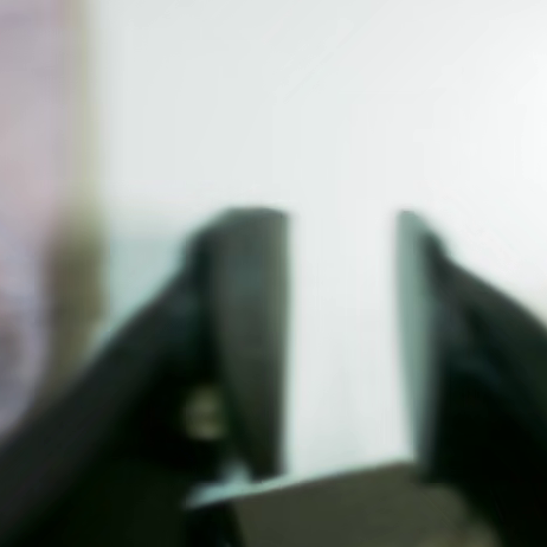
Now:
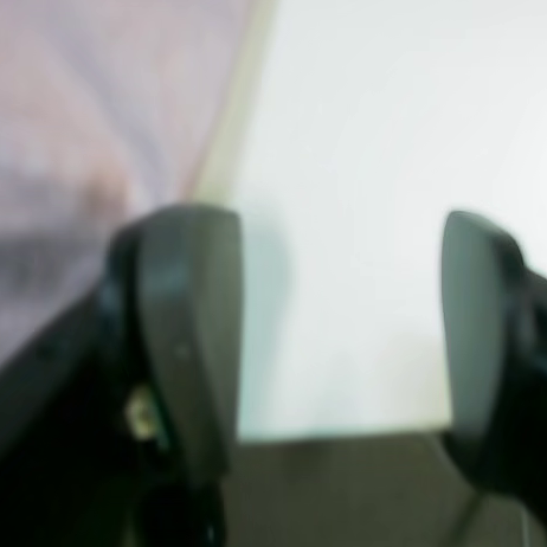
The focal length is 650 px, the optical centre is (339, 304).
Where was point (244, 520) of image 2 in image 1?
[263, 529]
